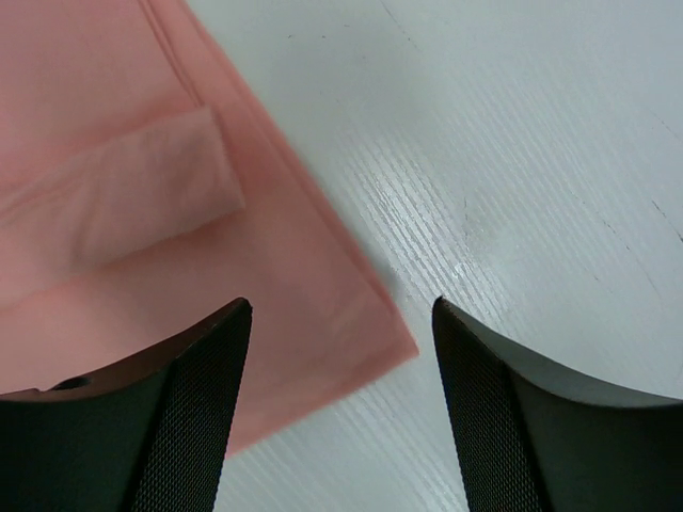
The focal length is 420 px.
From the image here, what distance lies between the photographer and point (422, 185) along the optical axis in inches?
6.80

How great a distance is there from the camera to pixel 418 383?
0.193 metres

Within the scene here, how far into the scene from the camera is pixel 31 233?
162 mm

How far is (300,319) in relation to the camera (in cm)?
18.0

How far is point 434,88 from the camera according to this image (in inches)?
6.58

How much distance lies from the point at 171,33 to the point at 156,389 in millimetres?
137

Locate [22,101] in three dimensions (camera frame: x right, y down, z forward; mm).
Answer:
(-120, -57, 153)

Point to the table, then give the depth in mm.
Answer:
(461, 269), 180 mm

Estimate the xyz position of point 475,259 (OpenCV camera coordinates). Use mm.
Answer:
(56, 2, 180)

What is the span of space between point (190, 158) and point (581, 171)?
0.162 m

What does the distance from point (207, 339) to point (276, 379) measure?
0.087 meters

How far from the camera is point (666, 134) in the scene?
0.180 metres

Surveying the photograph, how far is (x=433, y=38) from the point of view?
0.164 meters

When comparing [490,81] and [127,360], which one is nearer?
[127,360]

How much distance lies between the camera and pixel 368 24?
161mm

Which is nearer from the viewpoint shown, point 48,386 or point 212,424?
point 212,424

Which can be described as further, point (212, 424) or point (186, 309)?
point (186, 309)

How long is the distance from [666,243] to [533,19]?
118 millimetres
